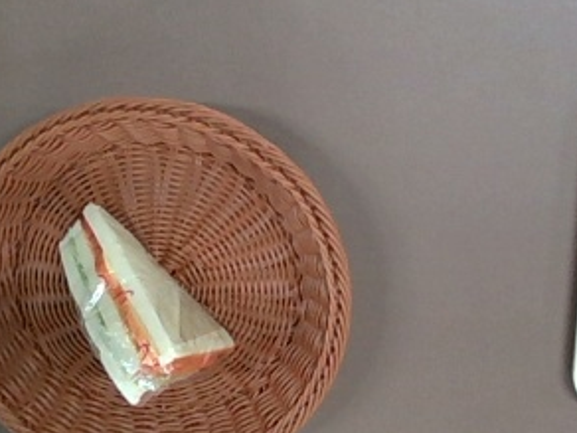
> Say the depth of the sandwich. Use cm.
51.0 centimetres
> how far is it the spot at pixel (236, 416) to the spot at pixel (24, 402)
Use cm.
16.0 centimetres
> Measure how far the round reddish-brown wicker basket @ (265, 198) and the spot at pixel (568, 173) are from each other. Use cm.
23.3 centimetres
> In this picture, how far from the camera is the spot at pixel (558, 56) in cm?
56.1 centimetres
